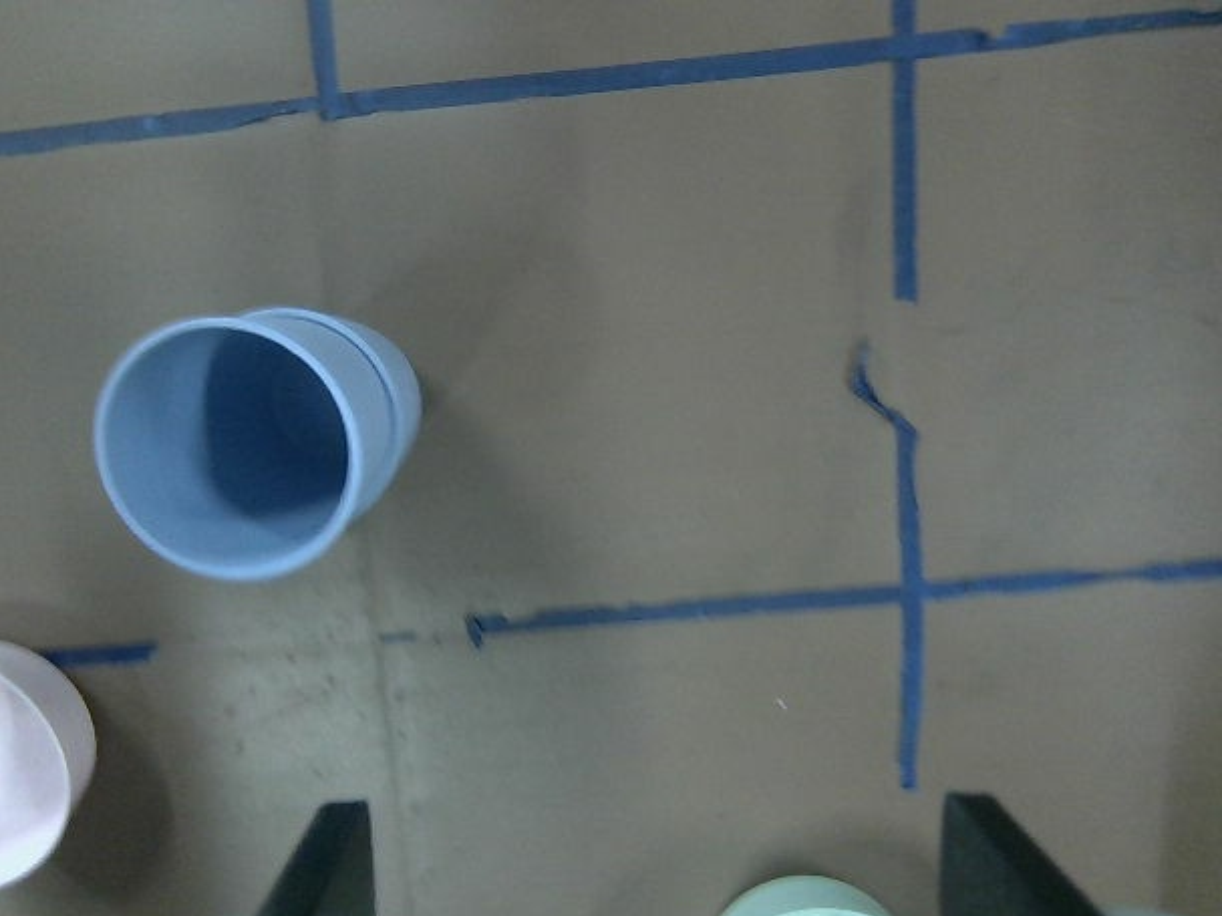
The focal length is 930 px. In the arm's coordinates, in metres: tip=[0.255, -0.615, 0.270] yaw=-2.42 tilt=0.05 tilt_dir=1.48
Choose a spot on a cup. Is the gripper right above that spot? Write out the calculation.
Cup: pixel (11, 719)
Going straight down, the gripper lands at: (633, 533)
Error right in the picture: about -0.303 m
Error up in the picture: about -0.090 m
Picture right, in the arm's axes = (cos(yaw), sin(yaw)) = (cos(-2.42), sin(-2.42)) = (-0.751, -0.661)
Picture up, in the arm's axes = (-sin(yaw), cos(yaw)) = (0.661, -0.751)
Move = error right * picture right + error up * picture up = -0.303 * (-0.751, -0.661) + (-0.090) * (0.661, -0.751) = (0.168, 0.268) m
Goal = tip + move = (0.255, -0.615) + (0.168, 0.268) = (0.423, -0.347) m
Distance to move = sqrt(0.168^2 + 0.268^2) = 0.316 m
Lined up (within 0.02 m)? 0.316 >= 0.02, so no
